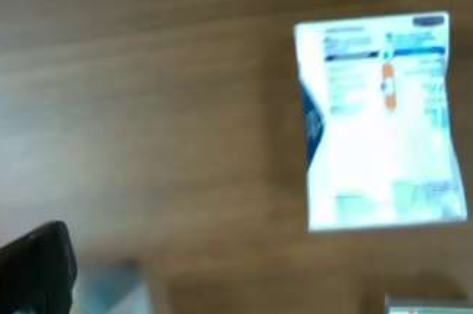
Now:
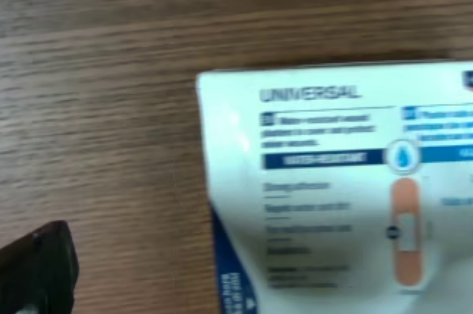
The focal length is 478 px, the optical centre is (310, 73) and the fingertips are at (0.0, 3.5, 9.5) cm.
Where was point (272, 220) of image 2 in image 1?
[330, 84]
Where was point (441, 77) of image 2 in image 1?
[403, 20]
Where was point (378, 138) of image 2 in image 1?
[375, 46]
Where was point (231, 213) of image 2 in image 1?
[311, 82]
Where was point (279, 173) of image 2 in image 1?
[332, 63]
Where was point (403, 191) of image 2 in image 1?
[386, 68]
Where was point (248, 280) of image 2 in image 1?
[320, 112]
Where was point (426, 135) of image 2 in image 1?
[396, 44]
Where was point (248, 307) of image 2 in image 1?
[320, 125]
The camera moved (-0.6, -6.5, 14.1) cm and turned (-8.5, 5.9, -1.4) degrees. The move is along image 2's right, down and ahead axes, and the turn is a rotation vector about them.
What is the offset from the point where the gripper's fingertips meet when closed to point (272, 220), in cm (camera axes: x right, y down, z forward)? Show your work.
Same point in image 1: (330, 84)
Lens distortion: small
Corrected for the turn = (330, 84) rotated by (8.5, -5.9, 1.4) degrees = (281, 13)
Disparity in y = 13 - 220 = -207 px
Pixels from centre = 13 - 73 = -60 px
Depth = (focal length * move down - pixels from centre * move ahead) / disparity = (478 * (-6.5) - (-60) * 14.1) / (-207) = (-3107 - (-846)) / (-207) = -2261 / (-207) = 10.9 cm
Right of the camera = (x - centre x) * depth / focal length = (272 - 310) * 10.9 / 478 = -0.9 cm
Down from the camera = (y - centre y) * depth / focal length = (220 - 73) * 10.9 / 478 = 3.4 cm
Offset = (right, down, depth) - fingertips = (-0.9, 3.4, 10.9) - (0.0, 3.5, 9.5) = (-0.9, -0.1, 1.4) cm
Between the fingers? maybe
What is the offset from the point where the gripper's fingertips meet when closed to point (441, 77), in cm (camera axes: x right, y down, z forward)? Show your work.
Same point in image 1: (403, 20)
Lens distortion: small
Corrected for the turn = (403, 20) rotated by (8.5, -5.9, 1.4) degrees = (357, -50)
Disparity in y = -50 - 77 = -127 px
Pixels from centre = -50 - 73 = -123 px
Depth = (focal length * move down - pixels from centre * move ahead) / disparity = (478 * (-6.5) - (-123) * 14.1) / (-127) = (-3107 - (-1734.3)) / (-127) = -1372.7 / (-127) = 10.8 cm
Right of the camera = (x - centre x) * depth / focal length = (441 - 310) * 10.8 / 478 = 3.0 cm
Down from the camera = (y - centre y) * depth / focal length = (77 - 73) * 10.8 / 478 = 0.1 cm
Offset = (right, down, depth) - fingertips = (3.0, 0.1, 10.8) - (0.0, 3.5, 9.5) = (3.0, -3.4, 1.3) cm
Between the fingers? no
